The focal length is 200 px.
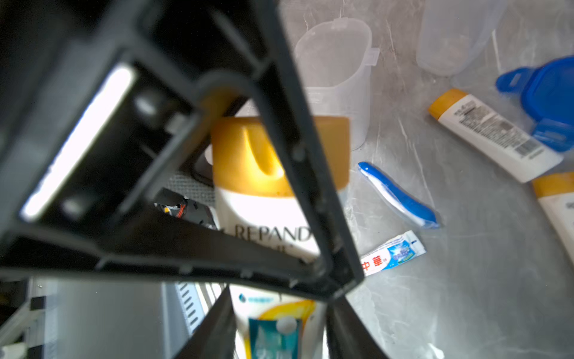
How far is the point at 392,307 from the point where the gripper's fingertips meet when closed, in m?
0.198

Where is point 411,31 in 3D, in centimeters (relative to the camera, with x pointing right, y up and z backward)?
(20.6, 20.9, -31.6)

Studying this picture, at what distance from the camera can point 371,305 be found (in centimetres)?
23.2

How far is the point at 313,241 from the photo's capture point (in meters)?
0.060

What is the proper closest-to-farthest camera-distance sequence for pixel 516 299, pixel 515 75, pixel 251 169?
1. pixel 251 169
2. pixel 516 299
3. pixel 515 75

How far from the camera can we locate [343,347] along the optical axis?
0.224 feet

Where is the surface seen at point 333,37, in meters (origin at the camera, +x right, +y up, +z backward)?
(0.056, 0.134, -0.211)

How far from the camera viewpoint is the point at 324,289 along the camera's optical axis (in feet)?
0.216

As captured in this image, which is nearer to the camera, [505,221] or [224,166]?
[224,166]

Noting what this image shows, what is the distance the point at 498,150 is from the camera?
21.1 centimetres

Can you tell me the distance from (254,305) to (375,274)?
8.61 inches

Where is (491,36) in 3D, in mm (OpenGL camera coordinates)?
(282, 172, -268)

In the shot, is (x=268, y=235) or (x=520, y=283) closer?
(x=268, y=235)

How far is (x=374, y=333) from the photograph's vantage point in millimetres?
223

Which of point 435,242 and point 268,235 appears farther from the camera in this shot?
point 435,242

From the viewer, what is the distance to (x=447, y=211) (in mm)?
231

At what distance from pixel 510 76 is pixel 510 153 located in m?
0.110

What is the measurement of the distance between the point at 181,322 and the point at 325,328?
1.115 ft

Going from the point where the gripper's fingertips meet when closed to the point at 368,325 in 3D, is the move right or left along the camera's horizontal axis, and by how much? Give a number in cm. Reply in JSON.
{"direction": "right", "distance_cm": 9.8}

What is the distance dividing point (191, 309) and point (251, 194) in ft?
1.169

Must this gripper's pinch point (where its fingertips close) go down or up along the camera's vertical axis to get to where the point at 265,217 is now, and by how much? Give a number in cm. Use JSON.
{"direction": "up", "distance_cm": 3.9}

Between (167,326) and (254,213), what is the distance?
15.56 inches

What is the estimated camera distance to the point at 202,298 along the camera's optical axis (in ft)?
1.054

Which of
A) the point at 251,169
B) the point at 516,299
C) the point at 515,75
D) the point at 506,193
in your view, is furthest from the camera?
the point at 515,75

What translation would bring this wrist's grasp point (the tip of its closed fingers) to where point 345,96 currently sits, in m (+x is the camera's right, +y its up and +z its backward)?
(0.059, 0.118, -0.092)

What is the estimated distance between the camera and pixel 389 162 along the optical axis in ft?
0.893

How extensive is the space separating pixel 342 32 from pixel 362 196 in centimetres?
18.2
